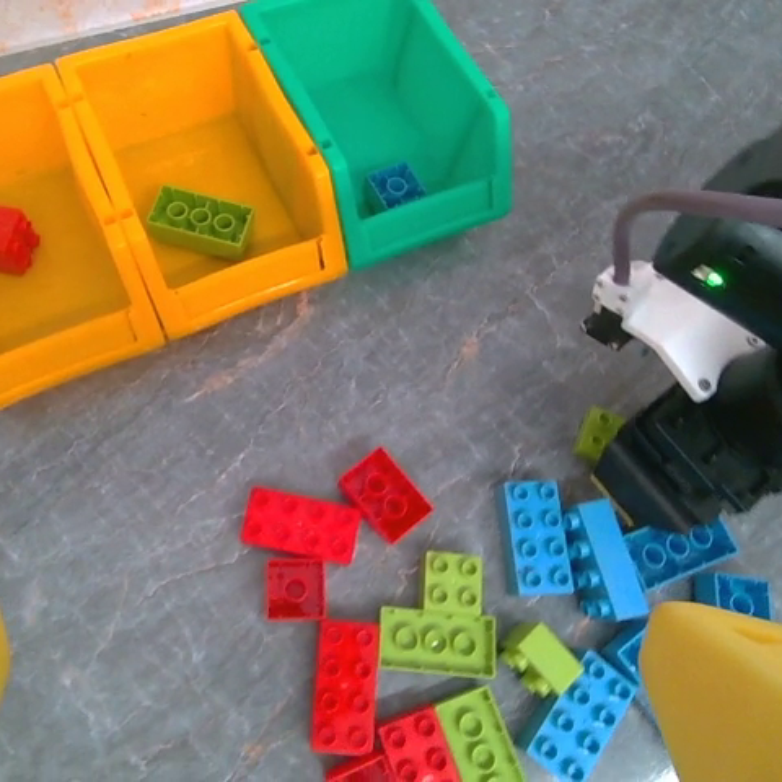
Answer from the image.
Picture the gripper moving 0.84 m forward the way it points: would its fingertips end up past the orange bin seen at x=290, y=155? (yes/no)
Yes
With the green bin seen at x=455, y=82 as the goal, is the required motion of the lime lego seen at x=201, y=220 to the left or to the right in the image?
right
Would you say the blue lego seen at x=396, y=184 sits to the left of the claw? (yes/no)
No
Moving the gripper 0.27 m ahead, are its fingertips left short of the blue lego seen at x=396, y=184? (yes/no)
Yes
To decrease the distance from the orange bin seen at x=290, y=155, which vertical direction in the image should the gripper take?
up
